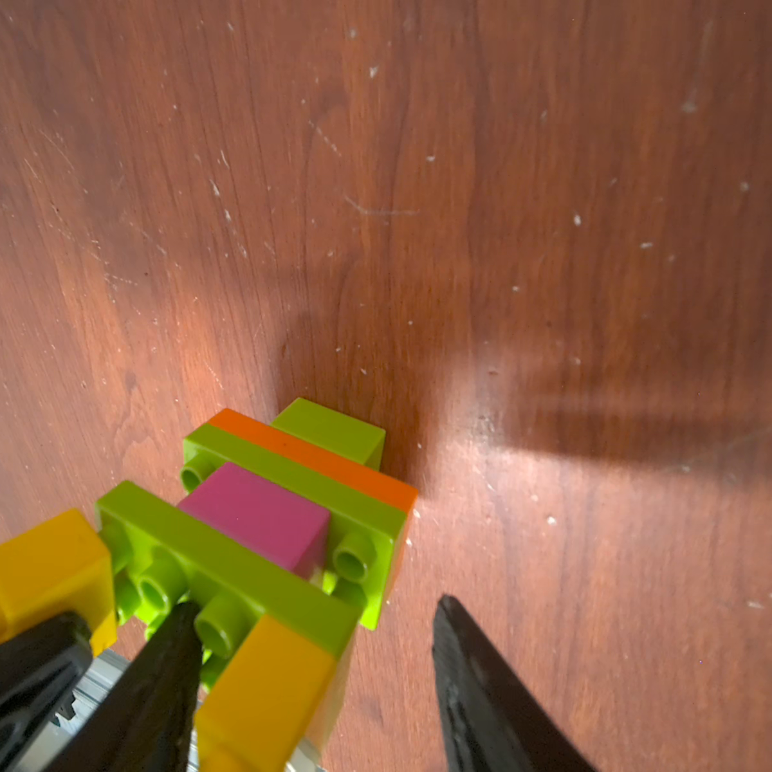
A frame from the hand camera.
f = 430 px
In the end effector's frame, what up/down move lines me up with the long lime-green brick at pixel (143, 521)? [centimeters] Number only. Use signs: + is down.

-2.1

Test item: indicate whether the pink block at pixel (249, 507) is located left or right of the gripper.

left

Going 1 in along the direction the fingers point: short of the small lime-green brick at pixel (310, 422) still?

Yes.

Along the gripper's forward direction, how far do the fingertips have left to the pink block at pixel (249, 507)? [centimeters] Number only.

1.4

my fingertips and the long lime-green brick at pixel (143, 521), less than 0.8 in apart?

No.

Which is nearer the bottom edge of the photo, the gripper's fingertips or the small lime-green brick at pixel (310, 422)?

The gripper's fingertips.

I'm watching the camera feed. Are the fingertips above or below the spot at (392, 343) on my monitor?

Below.

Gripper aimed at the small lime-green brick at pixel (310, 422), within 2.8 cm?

Yes.

